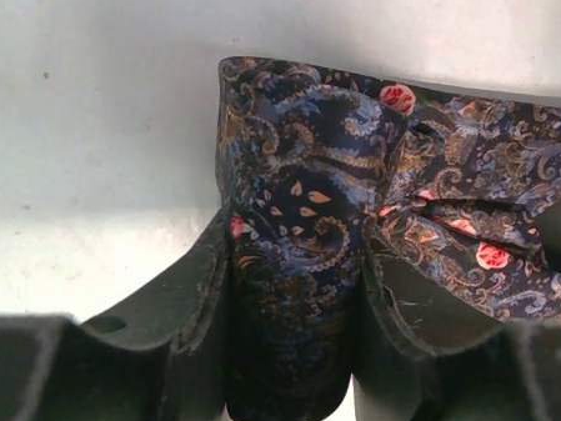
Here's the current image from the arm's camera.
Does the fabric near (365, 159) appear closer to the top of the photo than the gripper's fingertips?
Yes.
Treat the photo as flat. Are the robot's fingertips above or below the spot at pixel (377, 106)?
In the photo, the robot's fingertips are below the spot at pixel (377, 106).
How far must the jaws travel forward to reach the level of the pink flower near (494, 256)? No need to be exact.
Around 7 millimeters to go.
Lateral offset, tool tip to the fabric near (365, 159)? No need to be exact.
From here, 13 millimeters to the right.
